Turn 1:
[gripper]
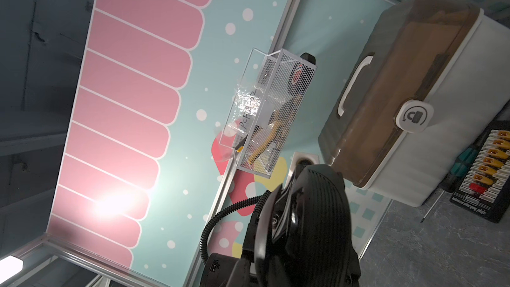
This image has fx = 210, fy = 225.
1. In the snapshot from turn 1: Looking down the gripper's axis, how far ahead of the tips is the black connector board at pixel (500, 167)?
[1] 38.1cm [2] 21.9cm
2
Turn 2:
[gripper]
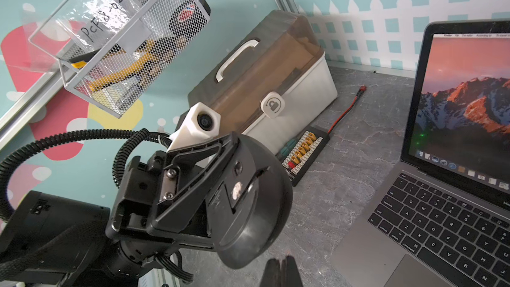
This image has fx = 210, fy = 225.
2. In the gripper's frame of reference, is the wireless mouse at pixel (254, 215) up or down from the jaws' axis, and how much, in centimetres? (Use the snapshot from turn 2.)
Up 1.8cm.
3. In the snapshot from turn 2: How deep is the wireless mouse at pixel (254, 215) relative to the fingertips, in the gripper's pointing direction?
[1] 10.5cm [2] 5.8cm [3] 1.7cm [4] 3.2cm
3
